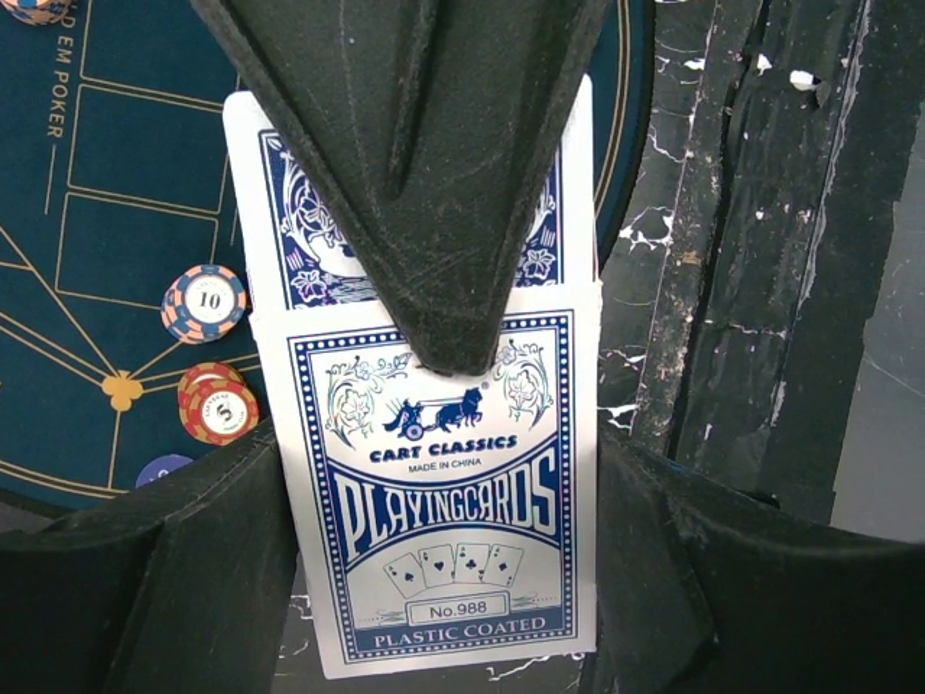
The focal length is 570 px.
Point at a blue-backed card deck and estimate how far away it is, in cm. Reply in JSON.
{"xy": [441, 490], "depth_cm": 12.1}
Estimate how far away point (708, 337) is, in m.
0.386
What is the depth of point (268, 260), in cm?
10.6
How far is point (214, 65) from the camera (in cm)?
33.2
